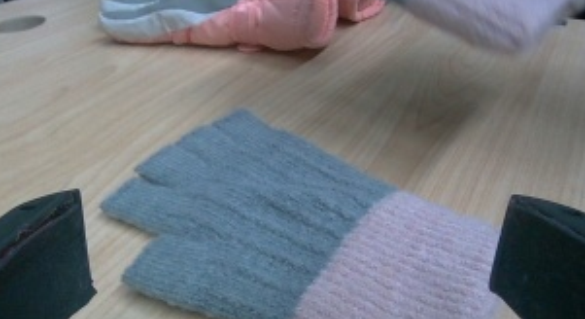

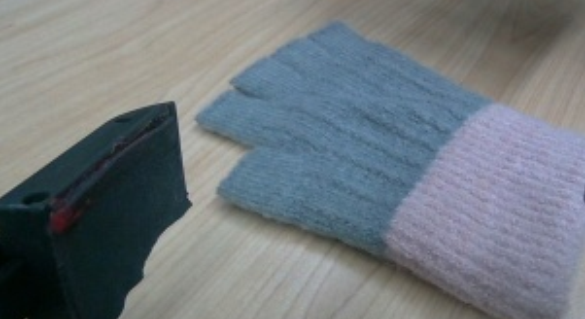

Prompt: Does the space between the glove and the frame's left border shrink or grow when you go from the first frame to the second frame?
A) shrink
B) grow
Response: B

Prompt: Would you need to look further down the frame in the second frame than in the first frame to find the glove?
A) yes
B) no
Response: B

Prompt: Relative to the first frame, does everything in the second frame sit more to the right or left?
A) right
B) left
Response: A

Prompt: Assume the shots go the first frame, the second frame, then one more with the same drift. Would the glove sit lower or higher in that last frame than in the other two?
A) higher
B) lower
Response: A

